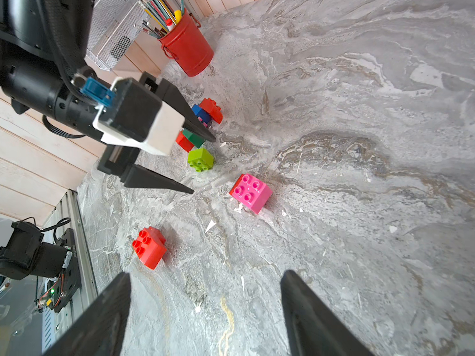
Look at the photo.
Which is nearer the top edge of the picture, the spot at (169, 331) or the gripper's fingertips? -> the gripper's fingertips
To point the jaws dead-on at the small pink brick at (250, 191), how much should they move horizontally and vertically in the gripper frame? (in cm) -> right by 4.7; down by 5.2
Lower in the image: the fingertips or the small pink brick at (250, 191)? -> the fingertips
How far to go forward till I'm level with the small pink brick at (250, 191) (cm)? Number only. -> 14.6
